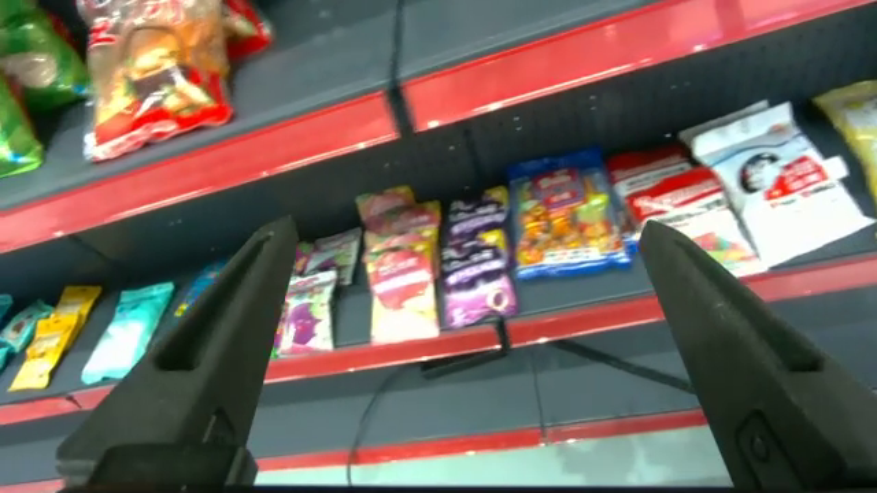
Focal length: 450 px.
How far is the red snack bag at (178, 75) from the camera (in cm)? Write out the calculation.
True size ≈ 13.2 cm
Opposite edges: (91, 80), (227, 73)
Size in the image = √((227 - 91)² + (80 - 73)²) = 136 px
Depth = focal length × true size / size in the image = 450 × 13.2 / 136 = 43.7 cm
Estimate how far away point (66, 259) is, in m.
0.950
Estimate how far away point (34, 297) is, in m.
1.043
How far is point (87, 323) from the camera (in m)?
0.934
